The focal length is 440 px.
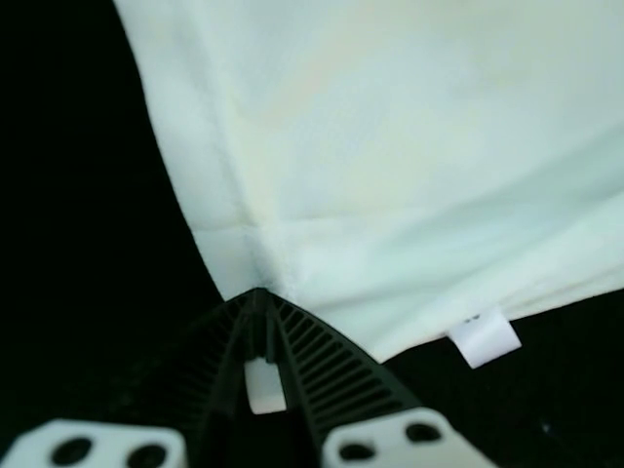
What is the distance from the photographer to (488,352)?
0.15 meters

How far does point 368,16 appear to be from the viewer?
117 mm

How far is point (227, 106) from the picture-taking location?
123 millimetres

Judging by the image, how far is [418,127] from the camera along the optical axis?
0.453 ft

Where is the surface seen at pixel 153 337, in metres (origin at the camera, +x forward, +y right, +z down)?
(0.135, -0.048, 0.032)

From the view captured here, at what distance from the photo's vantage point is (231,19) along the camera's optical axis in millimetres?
112

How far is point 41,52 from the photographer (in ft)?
0.38

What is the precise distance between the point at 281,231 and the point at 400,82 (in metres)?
0.06

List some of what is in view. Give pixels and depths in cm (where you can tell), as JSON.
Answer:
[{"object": "small white tag", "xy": [483, 339]}, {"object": "white shirt", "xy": [409, 146], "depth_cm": 13.9}]

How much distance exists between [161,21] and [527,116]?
11.0cm

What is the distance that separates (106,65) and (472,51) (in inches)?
3.95

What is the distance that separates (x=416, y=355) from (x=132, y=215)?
103 millimetres

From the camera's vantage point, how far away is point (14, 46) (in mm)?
115

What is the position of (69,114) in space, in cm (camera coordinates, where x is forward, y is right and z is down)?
(11.9, -6.5, -3.2)

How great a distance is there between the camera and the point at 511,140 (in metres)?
0.14
